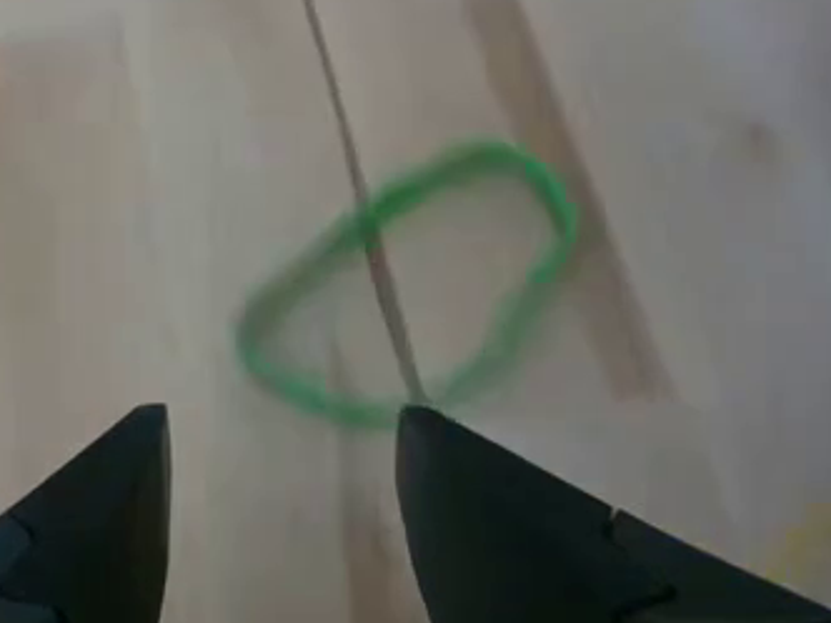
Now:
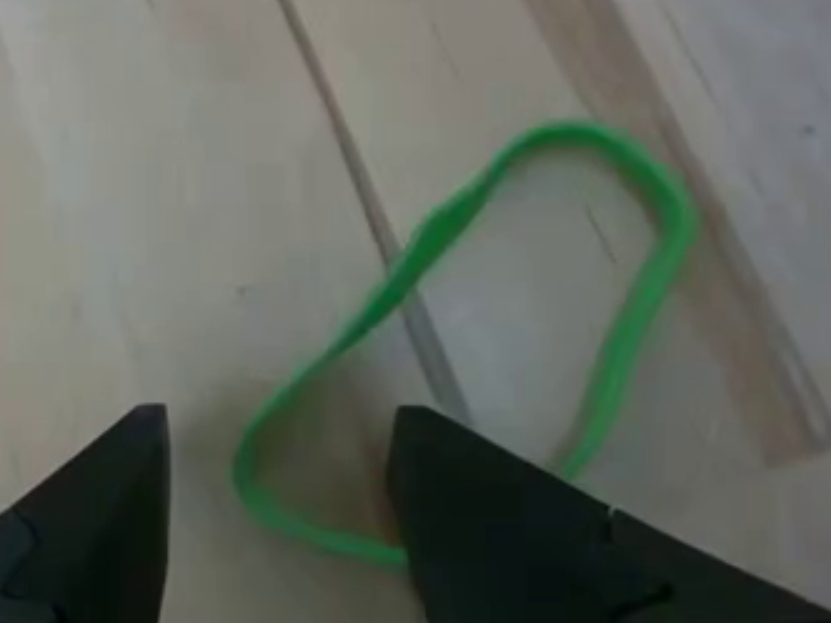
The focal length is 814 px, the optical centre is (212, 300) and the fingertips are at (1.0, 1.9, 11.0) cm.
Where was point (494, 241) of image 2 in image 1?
[442, 226]
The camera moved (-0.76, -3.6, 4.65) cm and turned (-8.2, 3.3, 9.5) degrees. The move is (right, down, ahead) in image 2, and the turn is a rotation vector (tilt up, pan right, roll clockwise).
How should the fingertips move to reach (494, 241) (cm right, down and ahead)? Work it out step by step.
In image 1: (442, 226)
Lens distortion: small
Corrected for the turn = (442, 226) rotated by (8.2, -3.3, -9.5) degrees = (372, 75)
Disparity in y = 75 - 241 = -166 px
Pixels from centre = 75 - 300 = -225 px
Depth = (focal length * move down - pixels from centre * move ahead) / disparity = (814 * (-3.6) - (-225) * 4.65) / (-166) = (-2930.4 - (-1046.25)) / (-166) = -1884.15 / (-166) = 11.4 cm
Right of the camera = (x - centre x) * depth / focal length = (494 - 212) * 11.4 / 814 = 3.9 cm
Down from the camera = (y - centre y) * depth / focal length = (241 - 300) * 11.4 / 814 = -0.8 cm
Offset = (right, down, depth) - fingertips = (3.9, -0.8, 11.4) - (1.0, 1.9, 11.0) = (2.9, -2.7, 0.4) cm
Between the fingers? no
